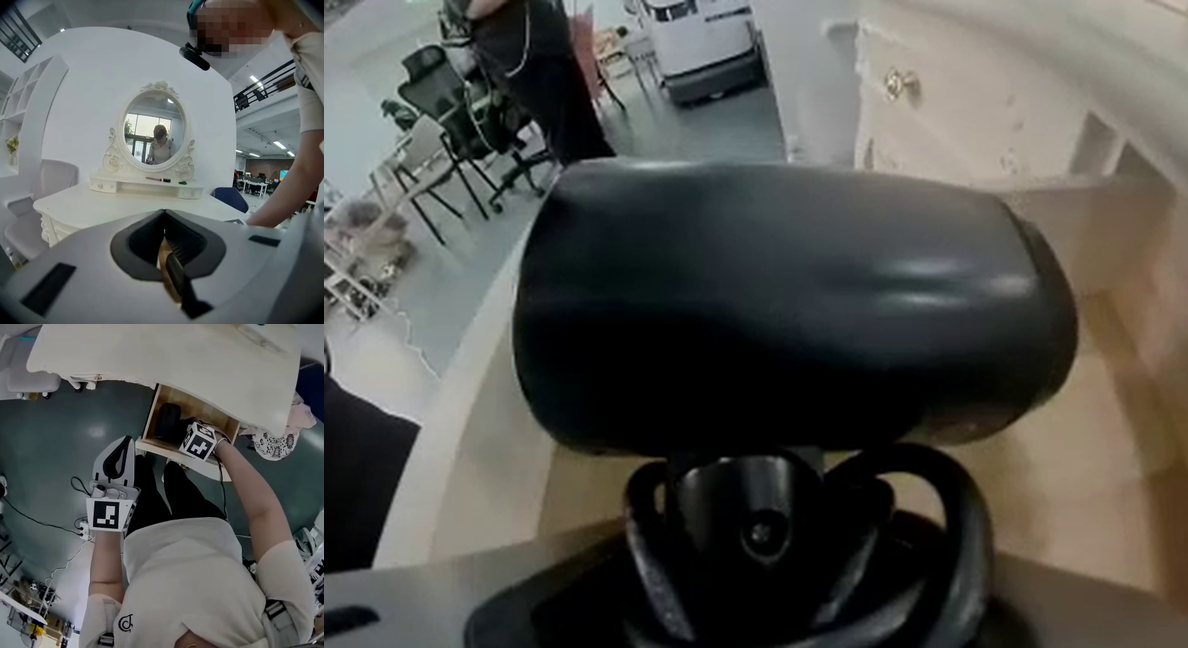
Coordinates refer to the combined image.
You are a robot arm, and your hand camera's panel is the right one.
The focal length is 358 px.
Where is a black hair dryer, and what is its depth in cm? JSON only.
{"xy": [786, 303], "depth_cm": 6.6}
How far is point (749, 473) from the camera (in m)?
0.079
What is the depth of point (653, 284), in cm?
6.5
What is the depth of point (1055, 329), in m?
0.072
